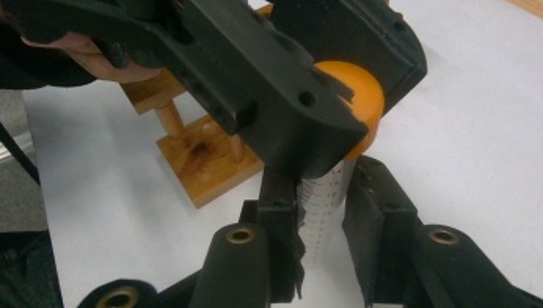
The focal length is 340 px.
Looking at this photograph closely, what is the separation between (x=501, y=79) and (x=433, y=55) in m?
0.06

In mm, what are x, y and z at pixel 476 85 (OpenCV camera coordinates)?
(186, -62, 302)

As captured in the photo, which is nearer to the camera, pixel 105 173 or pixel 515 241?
pixel 515 241

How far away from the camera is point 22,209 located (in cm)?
111.1

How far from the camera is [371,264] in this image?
0.08 meters

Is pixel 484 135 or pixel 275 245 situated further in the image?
pixel 484 135

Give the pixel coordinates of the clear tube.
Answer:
(320, 205)

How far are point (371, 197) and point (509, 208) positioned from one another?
208 millimetres

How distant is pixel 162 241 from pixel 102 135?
0.409ft

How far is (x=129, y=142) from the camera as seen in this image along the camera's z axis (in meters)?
0.30

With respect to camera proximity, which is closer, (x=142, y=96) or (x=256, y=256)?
(x=256, y=256)

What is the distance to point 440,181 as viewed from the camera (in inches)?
9.71

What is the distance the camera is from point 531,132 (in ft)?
0.87

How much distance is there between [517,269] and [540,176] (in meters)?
0.08

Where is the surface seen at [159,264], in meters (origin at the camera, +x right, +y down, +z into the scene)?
(-0.075, 0.074, 0.230)

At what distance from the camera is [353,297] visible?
20.5cm

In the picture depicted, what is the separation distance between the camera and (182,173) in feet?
0.84

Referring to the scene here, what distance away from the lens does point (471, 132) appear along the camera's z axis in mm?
270
